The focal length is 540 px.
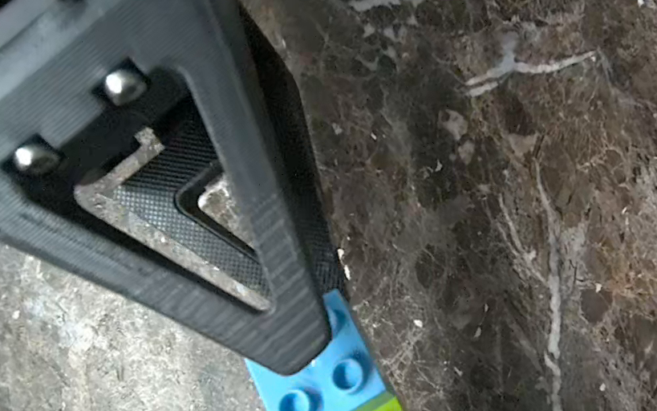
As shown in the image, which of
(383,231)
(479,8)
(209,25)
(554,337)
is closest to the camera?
(209,25)

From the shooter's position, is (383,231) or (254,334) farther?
(383,231)

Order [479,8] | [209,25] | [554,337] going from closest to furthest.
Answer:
[209,25]
[554,337]
[479,8]

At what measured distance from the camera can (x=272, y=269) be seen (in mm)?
125

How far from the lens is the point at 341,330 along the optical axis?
149 mm

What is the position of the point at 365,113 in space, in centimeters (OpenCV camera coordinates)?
(2.1, -4.2, 28.9)

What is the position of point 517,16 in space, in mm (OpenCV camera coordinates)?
(102, -93, 290)

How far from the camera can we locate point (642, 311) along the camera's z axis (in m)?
0.239

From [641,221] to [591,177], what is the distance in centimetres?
3.3

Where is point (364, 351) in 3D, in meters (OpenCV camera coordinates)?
(0.010, 0.037, 0.146)

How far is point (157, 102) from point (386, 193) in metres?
0.163

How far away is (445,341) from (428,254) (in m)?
0.041

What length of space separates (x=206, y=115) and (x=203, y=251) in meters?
0.076

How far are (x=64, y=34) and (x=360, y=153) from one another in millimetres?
180

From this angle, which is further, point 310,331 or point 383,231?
point 383,231

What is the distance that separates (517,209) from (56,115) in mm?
204

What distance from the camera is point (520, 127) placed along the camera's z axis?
0.900 feet

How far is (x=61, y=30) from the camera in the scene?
4.54 inches

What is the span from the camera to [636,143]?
0.858 feet

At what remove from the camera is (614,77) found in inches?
10.74

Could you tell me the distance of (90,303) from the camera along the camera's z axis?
28.7 centimetres

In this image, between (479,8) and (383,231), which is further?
(479,8)

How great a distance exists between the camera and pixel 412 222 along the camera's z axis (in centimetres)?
27.1
